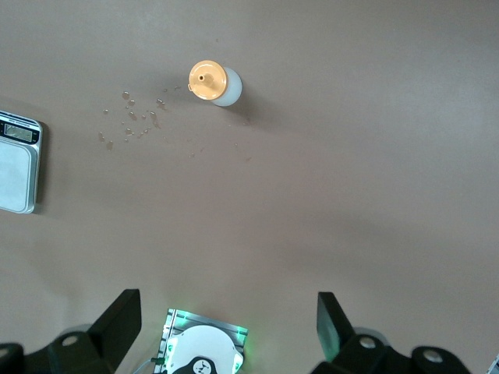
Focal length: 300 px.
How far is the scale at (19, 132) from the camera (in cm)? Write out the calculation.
Physical size ≈ 19.8 cm
Edge pixels: (21, 116), (21, 213)
Size in the image = 213 - 116 = 97 px
Depth = focal length · physical size / size in the image = 300 · 19.8 / 97 = 61.2 cm
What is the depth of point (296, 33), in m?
0.547
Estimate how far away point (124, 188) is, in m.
0.638
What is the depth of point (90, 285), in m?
0.705
